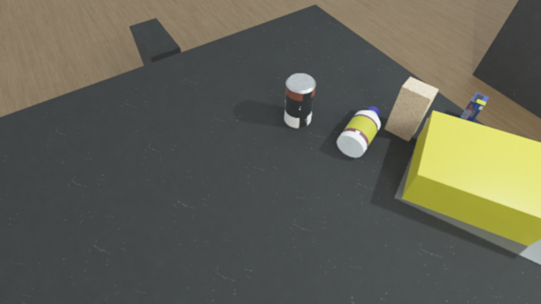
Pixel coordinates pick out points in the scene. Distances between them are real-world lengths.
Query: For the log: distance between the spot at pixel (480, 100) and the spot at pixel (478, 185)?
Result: 0.259 m.
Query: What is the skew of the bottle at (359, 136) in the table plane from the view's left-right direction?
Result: 56 degrees.
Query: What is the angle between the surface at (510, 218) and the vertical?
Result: 0 degrees.
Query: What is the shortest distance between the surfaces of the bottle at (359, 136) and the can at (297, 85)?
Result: 0.088 m.
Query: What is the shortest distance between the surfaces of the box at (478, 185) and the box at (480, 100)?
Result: 0.087 m.
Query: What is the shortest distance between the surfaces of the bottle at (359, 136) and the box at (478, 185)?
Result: 0.091 m.
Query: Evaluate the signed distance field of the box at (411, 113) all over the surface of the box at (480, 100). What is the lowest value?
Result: 0.113 m.
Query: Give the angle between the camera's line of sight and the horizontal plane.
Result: 53 degrees.
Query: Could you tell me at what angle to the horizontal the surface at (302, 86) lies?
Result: 2 degrees.
